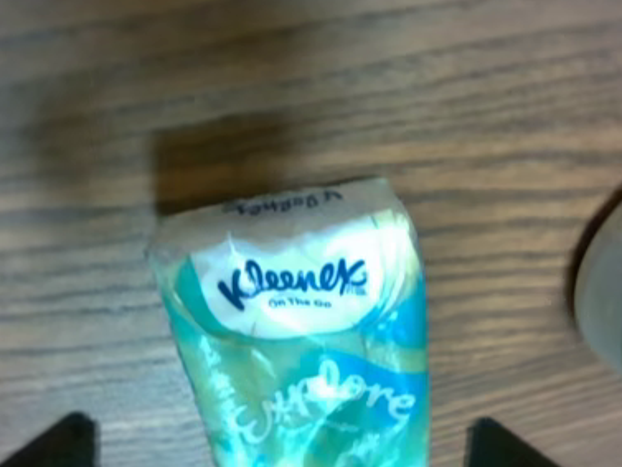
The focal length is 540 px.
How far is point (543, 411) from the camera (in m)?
0.169
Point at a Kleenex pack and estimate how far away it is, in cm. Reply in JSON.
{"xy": [291, 279], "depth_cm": 10.3}
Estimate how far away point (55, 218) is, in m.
0.116
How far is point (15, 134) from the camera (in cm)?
10.7
